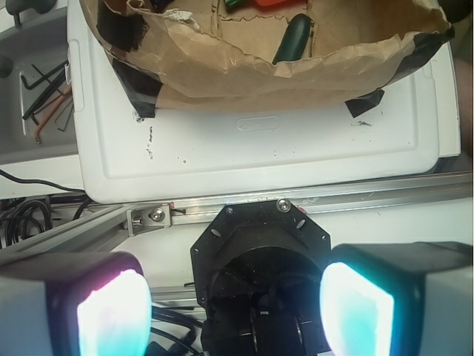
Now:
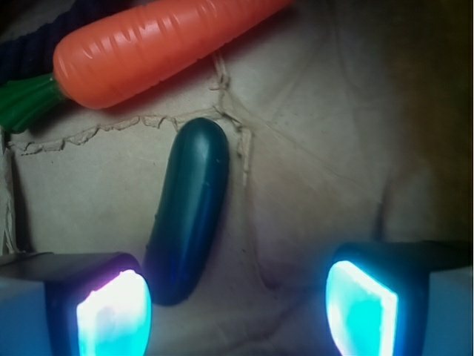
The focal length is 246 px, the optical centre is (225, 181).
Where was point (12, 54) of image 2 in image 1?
out of view
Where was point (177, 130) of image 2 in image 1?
[287, 22]
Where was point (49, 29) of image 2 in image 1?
out of view
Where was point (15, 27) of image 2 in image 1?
out of view
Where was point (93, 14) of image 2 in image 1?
out of view
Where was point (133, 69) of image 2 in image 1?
out of view
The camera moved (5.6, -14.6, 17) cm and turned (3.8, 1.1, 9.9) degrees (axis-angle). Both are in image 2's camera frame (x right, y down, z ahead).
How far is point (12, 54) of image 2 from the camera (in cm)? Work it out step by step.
In image 1: out of view, so can't triangulate
Estimated depth ≈ 9.1 cm
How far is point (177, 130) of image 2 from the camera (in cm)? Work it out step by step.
In image 1: (287, 22)
Lens distortion: too large to triangulate
Estimated depth ≈ 10.6 cm
